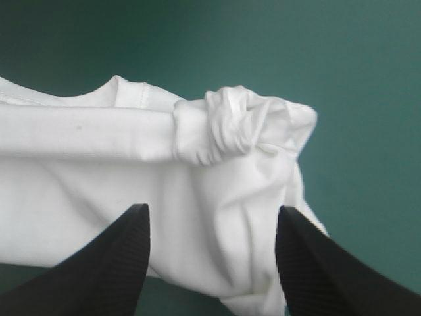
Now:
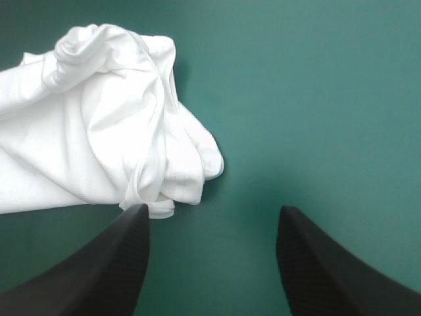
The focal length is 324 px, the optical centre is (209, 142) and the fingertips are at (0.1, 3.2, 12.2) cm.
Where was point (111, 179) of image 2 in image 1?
[229, 268]
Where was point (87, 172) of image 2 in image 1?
[182, 248]
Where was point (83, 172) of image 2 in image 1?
[178, 248]
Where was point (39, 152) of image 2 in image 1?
[120, 204]
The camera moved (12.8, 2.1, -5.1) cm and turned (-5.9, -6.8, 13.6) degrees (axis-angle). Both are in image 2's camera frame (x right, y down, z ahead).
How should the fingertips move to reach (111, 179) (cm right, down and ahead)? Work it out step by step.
Match in image 1: (229, 268)
Lens distortion: small
Without the rotation = (229, 268) rotated by (5.9, 6.8, -13.6) degrees = (291, 221)
Parallax in x = 291 - 111 = 180 px
Pixels from centre = 291 - 209 = 82 px
Depth = (focal length * move right - pixels from centre * move ahead) / parallax = (324 * 12.8 - 82 * (-5.1)) / 180 = (4147.2 - (-418.2)) / 180 = 4565.4 / 180 = 25.4 cm
Right of the camera = (x - centre x) * depth / focal length = (111 - 209) * 25.4 / 324 = -7.7 cm
Down from the camera = (y - centre y) * depth / focal length = (179 - 142) * 25.4 / 324 = 2.9 cm
From the fingertips = (right, down, depth) - fingertips = (-7.7, 2.9, 25.4) - (0.1, 3.2, 12.2) = (-7.8, -0.3, 13.2) cm
If I closed now, would that point be between the fingertips? no
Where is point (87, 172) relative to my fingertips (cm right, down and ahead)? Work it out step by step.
Match in image 1: (182, 248)
Lens distortion: small
Without the rotation = (182, 248) rotated by (5.9, 6.8, -13.6) degrees = (242, 211)
Parallax in x = 242 - 87 = 155 px
Pixels from centre = 242 - 209 = 33 px
Depth = (focal length * move right - pixels from centre * move ahead) / parallax = (324 * 12.8 - 33 * (-5.1)) / 155 = (4147.2 - (-168.3)) / 155 = 4315.5 / 155 = 27.8 cm
Right of the camera = (x - centre x) * depth / focal length = (87 - 209) * 27.8 / 324 = -10.5 cm
Down from the camera = (y - centre y) * depth / focal length = (172 - 142) * 27.8 / 324 = 2.6 cm
From the fingertips = (right, down, depth) - fingertips = (-10.5, 2.6, 27.8) - (0.1, 3.2, 12.2) = (-10.6, -0.6, 15.6) cm
If I closed now, would that point be between the fingertips? no
